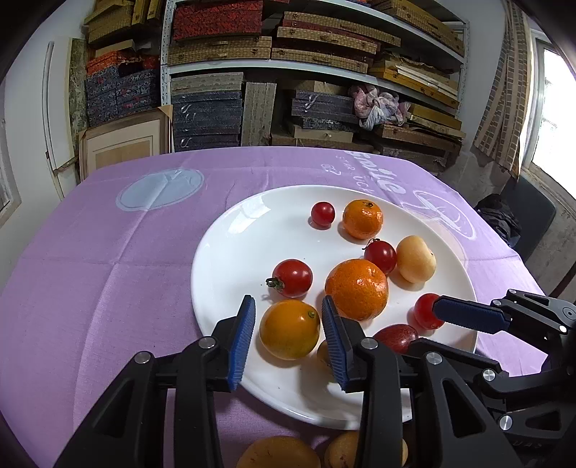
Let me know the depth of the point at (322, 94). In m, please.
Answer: Roughly 1.003 m from the viewpoint.
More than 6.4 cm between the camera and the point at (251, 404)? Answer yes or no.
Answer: yes
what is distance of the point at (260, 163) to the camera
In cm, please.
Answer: 42.1 cm.
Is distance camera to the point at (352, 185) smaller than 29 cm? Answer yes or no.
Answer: no
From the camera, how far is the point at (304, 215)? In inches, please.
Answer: It's 10.3 in away.
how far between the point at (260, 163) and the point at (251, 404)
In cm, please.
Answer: About 40.7 cm, straight-line.
